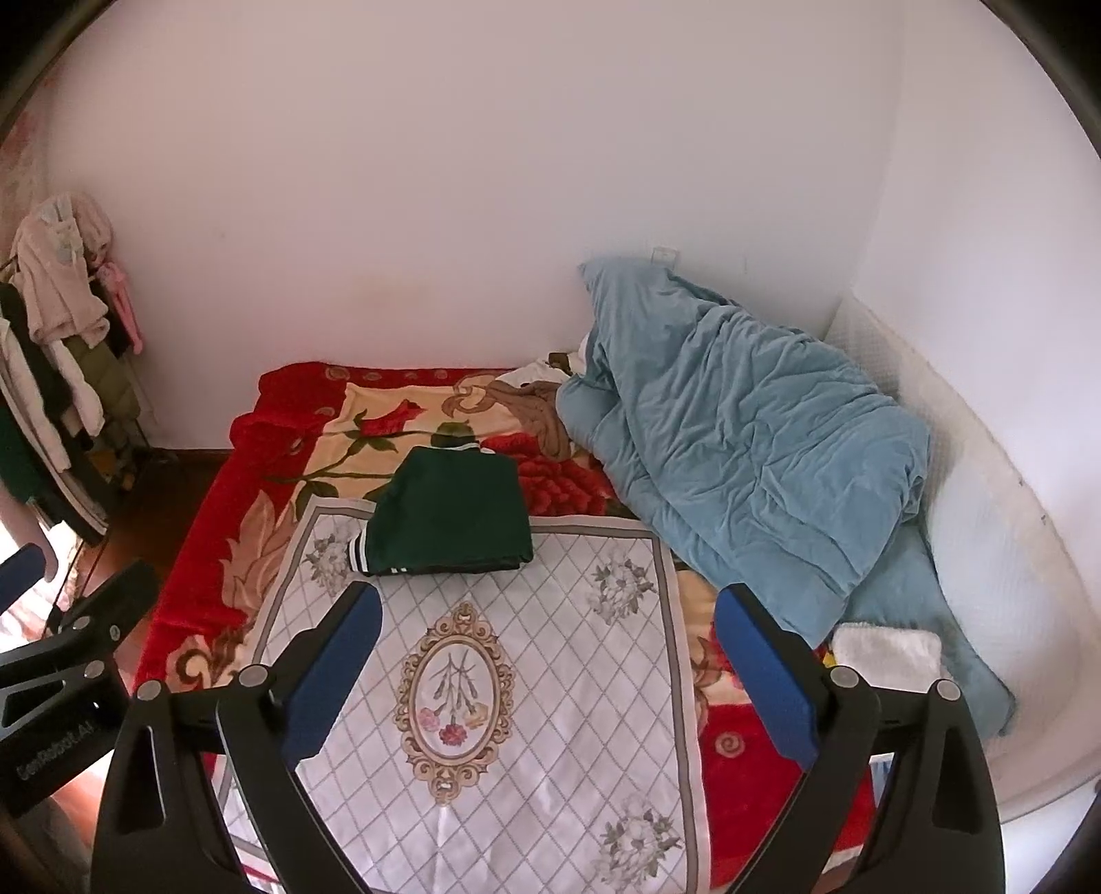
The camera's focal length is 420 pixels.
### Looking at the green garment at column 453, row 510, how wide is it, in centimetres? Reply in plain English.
The width of the green garment at column 453, row 510 is 36.8 cm.

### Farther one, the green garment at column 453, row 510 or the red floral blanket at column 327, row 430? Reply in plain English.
Out of the green garment at column 453, row 510 and the red floral blanket, the one further from the camera is the red floral blanket.

